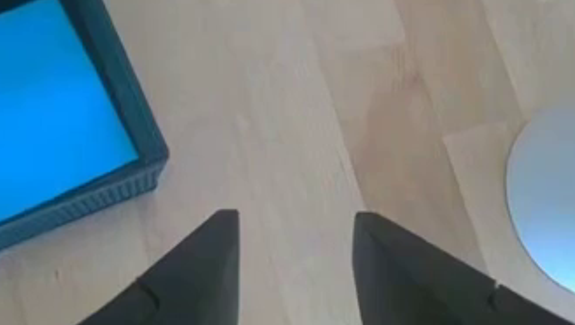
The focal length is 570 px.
In camera coordinates, point (123, 262) has a depth of 21.5cm.
From the camera's viewpoint, the closer of point (493, 2) and point (74, 2) is point (74, 2).
In this image, the depth of point (558, 150) is roughly 24.7cm.
The distance between the camera and point (516, 220) comes out to 26.9cm.
Looking through the camera, point (533, 294) is about 26.6cm away.
Point (123, 262) and point (516, 220) sit about 17.6cm from each other.
Point (533, 294) and point (241, 123) are 15.3cm apart.
